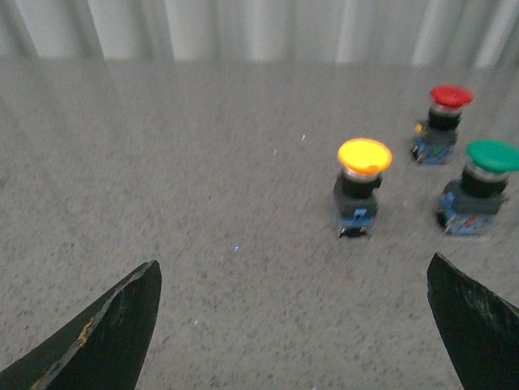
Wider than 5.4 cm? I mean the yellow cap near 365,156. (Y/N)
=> N.
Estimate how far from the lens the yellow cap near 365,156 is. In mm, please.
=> 235
